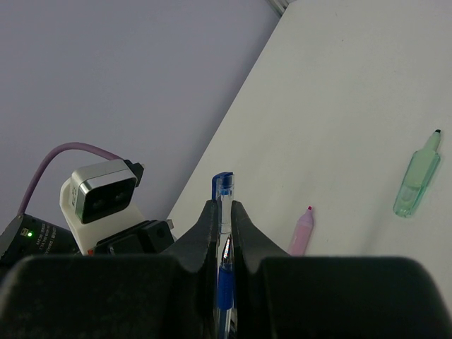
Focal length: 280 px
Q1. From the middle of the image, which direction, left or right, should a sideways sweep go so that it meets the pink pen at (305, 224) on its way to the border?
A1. Right.

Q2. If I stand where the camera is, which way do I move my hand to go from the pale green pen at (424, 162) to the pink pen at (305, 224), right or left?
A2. Left.

